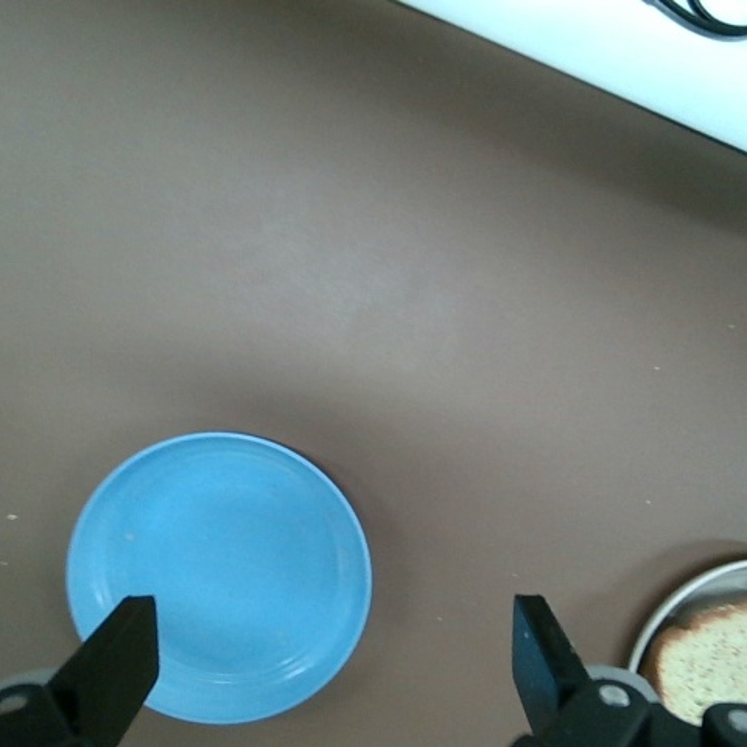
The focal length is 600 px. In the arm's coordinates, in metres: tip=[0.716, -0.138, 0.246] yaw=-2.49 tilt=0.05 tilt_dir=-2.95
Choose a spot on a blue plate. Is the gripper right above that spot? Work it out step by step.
Blue plate: pixel (218, 578)
Spot straight below the gripper: (343, 429)
Error right in the image ≈ -0.089 m
Error up in the image ≈ -0.100 m
Image right, in the arm's axes = (cos(yaw), sin(yaw)) = (cos(-2.49), sin(-2.49)) = (-0.795, -0.606)
Image up, in the arm's axes = (-sin(yaw), cos(yaw)) = (0.606, -0.795)
Move = error right · image right + error up · image up = -0.089 · (-0.795, -0.606) + (-0.100) · (0.606, -0.795) = (0.010, 0.133) m
New position = tip + move = (0.716, -0.138) + (0.010, 0.133) = (0.726, -0.005) m
Distance to move = √(0.010² + 0.133²) = 0.133 m
Lined up (within 0.02 m)? 0.133 ≥ 0.02, so no
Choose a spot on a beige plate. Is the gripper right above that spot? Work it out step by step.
Beige plate: pixel (682, 599)
Spot straight below the gripper: (343, 429)
Error right in the image ≈ 0.240 m
Error up in the image ≈ -0.129 m
Image right, in the arm's axes = (cos(yaw), sin(yaw)) = (cos(-2.49), sin(-2.49)) = (-0.795, -0.606)
Image up, in the arm's axes = (-sin(yaw), cos(yaw)) = (0.606, -0.795)
Move = error right · image right + error up · image up = 0.240 · (-0.795, -0.606) + (-0.129) · (0.606, -0.795) = (-0.269, -0.043) m
New position = tip + move = (0.716, -0.138) + (-0.269, -0.043) = (0.447, -0.181) m
Distance to move = √((-0.269)² + (-0.043)²) = 0.272 m
Lined up (within 0.02 m)? 0.272 ≥ 0.02, so no
